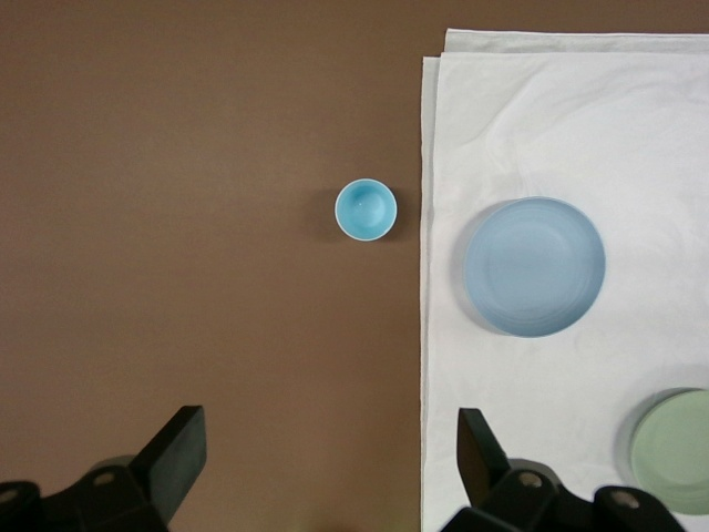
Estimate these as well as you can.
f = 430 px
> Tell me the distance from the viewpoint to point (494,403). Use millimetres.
645 mm
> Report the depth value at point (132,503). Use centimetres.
9.3 cm
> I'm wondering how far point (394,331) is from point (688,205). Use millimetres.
451 mm
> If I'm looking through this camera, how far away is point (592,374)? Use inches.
25.0 in
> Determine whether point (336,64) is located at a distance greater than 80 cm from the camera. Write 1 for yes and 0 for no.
0
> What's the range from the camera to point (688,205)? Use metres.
0.599 m
